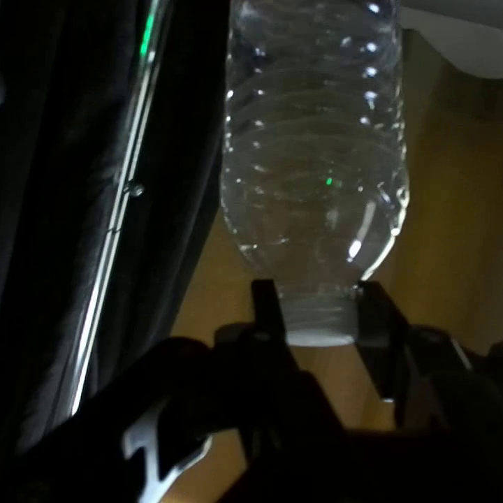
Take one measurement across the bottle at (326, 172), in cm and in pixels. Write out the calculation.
True span ≈ 5.8 cm
Edge pixels: (221, 172), (406, 172)
Span in pixels = 406 - 221 = 185 px
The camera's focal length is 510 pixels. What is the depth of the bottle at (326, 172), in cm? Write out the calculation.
Depth = focal length * true span / span in pixels = 510 * 5.8 / 185 = 16.0 cm
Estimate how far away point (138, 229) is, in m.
0.339
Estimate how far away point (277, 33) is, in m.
0.162
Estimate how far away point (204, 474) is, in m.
0.944
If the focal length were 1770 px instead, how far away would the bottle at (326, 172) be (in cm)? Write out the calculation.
Depth = focal length * true span / span in pixels = 1770 * 5.8 / 185 = 55.5 cm
